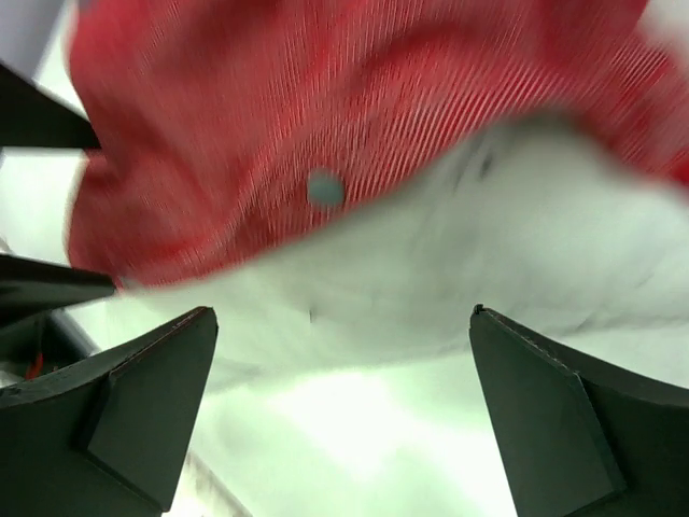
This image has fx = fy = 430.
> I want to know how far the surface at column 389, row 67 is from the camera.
14.0 centimetres
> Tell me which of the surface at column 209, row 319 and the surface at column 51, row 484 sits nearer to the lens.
the surface at column 51, row 484
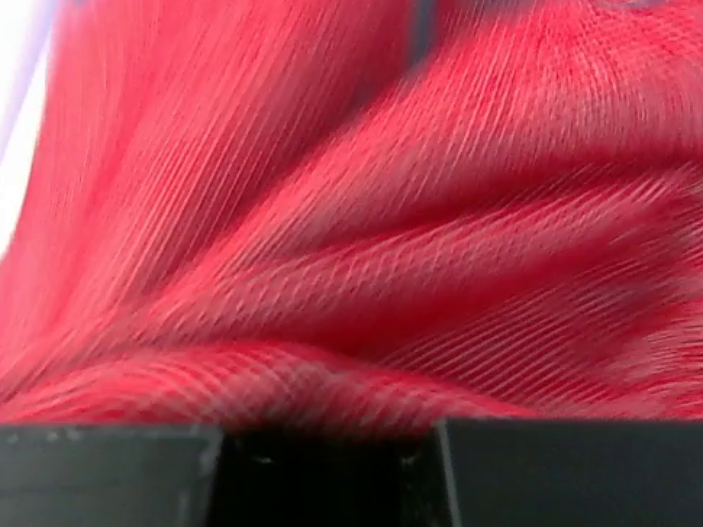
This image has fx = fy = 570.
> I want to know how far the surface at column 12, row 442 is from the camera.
3.4 centimetres
